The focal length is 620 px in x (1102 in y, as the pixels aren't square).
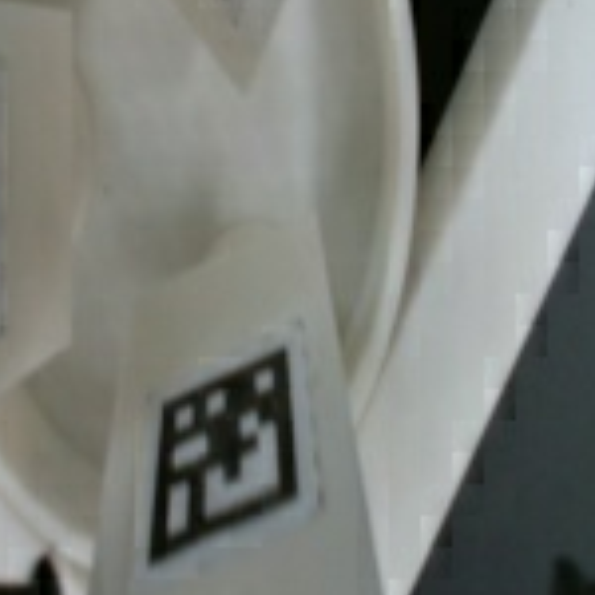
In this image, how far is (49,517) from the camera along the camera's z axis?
124 millimetres

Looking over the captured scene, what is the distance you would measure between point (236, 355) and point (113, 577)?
28mm

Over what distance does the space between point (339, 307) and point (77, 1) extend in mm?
67

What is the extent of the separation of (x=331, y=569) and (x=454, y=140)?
75 millimetres

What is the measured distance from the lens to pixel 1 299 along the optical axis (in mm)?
99

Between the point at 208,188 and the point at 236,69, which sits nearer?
the point at 236,69

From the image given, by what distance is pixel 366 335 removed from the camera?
124mm

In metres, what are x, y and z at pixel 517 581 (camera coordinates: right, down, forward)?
(0.056, 0.041, 0.164)

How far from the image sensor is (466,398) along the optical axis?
4.91 inches

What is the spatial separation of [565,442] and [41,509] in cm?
12.3

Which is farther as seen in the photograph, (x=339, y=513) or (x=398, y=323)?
(x=398, y=323)

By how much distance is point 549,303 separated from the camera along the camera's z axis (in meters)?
0.16

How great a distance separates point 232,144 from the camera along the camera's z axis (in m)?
0.14

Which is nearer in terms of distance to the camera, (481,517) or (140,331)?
(140,331)

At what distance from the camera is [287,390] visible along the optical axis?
0.09 m

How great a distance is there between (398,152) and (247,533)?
60 mm

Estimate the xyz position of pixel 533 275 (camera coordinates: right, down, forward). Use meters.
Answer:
(0.045, -0.002, 0.123)

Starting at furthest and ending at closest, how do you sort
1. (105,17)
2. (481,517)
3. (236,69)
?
(481,517) → (105,17) → (236,69)

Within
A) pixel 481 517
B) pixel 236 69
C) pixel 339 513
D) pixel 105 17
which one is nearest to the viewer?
pixel 339 513

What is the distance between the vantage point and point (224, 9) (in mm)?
95

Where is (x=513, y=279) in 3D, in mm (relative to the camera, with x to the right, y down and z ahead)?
(41, -2, 122)

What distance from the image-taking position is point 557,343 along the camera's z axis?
0.514 ft

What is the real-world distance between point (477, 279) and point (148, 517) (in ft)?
0.23
